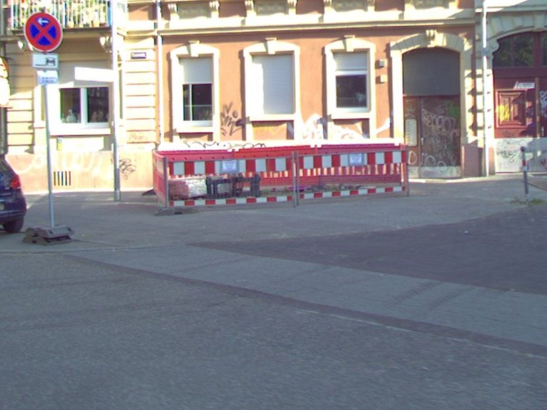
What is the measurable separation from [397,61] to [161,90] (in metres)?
6.65

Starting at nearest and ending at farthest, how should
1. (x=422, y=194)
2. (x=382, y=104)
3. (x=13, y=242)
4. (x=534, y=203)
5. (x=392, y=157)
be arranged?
(x=13, y=242) < (x=534, y=203) < (x=392, y=157) < (x=422, y=194) < (x=382, y=104)

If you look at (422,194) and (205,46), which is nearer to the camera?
(422,194)

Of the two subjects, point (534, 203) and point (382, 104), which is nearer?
point (534, 203)

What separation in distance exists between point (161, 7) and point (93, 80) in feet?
13.4

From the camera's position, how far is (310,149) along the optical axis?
16570 mm

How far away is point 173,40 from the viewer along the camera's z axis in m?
18.5

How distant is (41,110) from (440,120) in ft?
37.2

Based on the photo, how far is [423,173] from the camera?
59.1 feet

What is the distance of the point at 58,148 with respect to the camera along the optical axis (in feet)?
63.2

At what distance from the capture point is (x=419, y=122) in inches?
709

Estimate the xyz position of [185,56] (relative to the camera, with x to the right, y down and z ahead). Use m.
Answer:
(-2.48, -4.08, 18.52)

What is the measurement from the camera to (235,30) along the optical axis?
1810 cm

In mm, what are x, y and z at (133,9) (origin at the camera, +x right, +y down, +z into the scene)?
(-3962, -5382, 18530)

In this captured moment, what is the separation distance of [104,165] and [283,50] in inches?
235

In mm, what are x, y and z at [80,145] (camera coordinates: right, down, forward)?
(-5477, -1667, 19098)

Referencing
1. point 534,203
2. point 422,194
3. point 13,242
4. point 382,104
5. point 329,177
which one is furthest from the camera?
point 382,104

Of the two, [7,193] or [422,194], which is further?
[422,194]

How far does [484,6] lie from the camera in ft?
55.5

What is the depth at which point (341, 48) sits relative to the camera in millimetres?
17825

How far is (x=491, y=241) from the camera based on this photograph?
8.62 meters

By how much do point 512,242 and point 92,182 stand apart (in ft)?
44.2

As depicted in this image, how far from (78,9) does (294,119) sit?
682 centimetres
